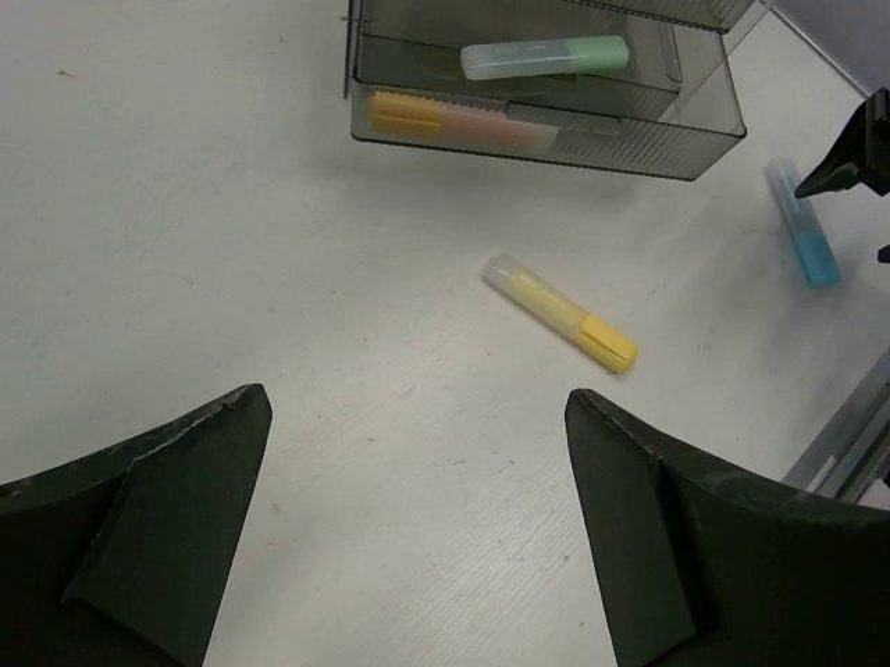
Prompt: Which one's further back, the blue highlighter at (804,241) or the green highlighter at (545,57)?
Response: My answer is the blue highlighter.

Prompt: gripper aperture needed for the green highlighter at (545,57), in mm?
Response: 22 mm wide.

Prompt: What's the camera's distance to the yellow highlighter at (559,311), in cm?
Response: Roughly 37.2 cm.

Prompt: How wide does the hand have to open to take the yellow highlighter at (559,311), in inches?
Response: Somewhere near 0.9 in.

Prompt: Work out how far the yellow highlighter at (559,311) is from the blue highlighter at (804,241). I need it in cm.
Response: ~23.1 cm

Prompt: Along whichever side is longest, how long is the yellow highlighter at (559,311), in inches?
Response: Around 4.7 in long.

